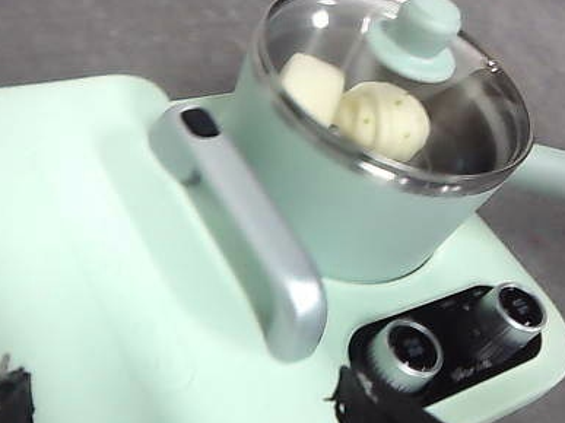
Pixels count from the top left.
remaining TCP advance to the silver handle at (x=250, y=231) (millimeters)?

168 mm

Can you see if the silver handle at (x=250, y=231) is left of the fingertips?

no

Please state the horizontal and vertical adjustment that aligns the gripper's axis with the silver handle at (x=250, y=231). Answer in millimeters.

27 mm to the right and 32 mm down

